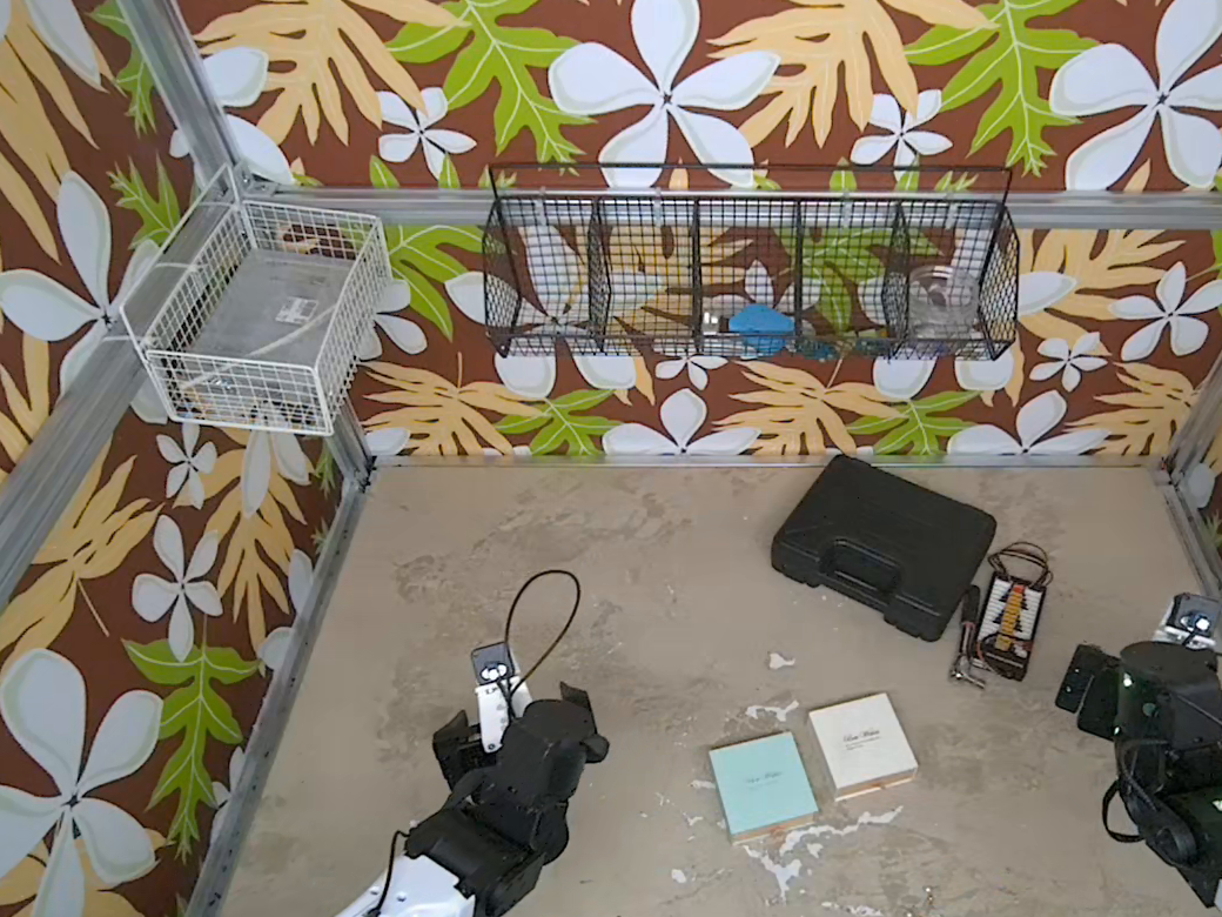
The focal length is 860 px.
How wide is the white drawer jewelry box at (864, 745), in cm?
10.3
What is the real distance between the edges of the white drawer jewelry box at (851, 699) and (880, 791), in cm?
10.3
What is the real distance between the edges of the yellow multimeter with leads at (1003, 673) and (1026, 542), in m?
0.199
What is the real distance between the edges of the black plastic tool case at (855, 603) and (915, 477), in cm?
20.3
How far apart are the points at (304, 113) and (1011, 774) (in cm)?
102.3
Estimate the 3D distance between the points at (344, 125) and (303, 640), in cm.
61.0
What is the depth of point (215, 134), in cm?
88.1
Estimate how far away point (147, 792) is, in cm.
82.4
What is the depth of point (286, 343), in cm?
83.7
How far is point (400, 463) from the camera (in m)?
1.259
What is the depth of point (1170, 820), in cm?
59.0
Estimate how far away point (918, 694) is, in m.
0.998
